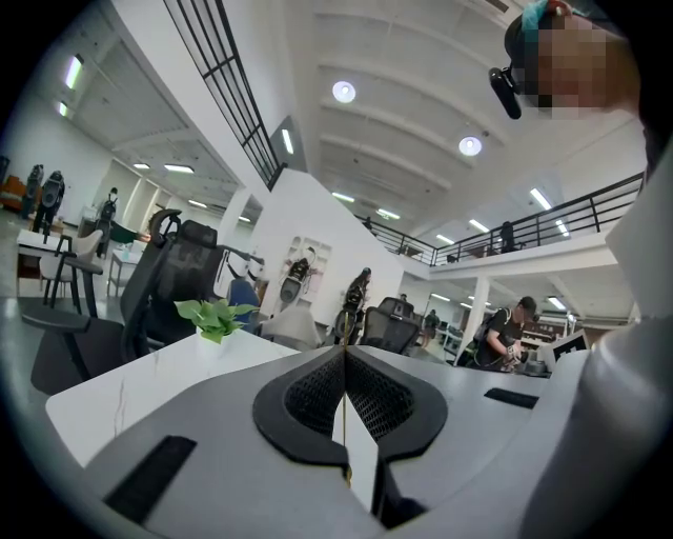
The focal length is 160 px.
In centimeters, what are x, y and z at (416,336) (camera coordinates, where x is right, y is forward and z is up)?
(69.2, 130.5, -61.3)

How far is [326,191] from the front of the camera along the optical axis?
12.567ft

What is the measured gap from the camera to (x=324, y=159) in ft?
19.02

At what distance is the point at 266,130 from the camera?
2.73 m

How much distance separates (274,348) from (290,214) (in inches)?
139.19

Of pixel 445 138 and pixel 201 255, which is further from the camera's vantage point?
pixel 445 138

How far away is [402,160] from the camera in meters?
4.85

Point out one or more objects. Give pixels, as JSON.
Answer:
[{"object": "gold spoon handle", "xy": [344, 442]}]

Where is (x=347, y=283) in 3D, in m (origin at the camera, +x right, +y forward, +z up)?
(0.150, 3.495, -0.325)

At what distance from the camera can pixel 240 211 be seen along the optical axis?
2.83 metres

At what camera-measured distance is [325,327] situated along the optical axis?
10.750ft

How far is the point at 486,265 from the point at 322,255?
12.868 ft

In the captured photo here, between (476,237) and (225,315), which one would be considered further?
(476,237)

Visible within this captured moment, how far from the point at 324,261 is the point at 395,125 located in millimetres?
4666

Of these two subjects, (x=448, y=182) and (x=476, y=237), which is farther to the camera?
(x=448, y=182)

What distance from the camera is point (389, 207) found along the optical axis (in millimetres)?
7422

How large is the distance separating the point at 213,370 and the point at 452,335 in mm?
8126

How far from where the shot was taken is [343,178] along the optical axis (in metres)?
6.55
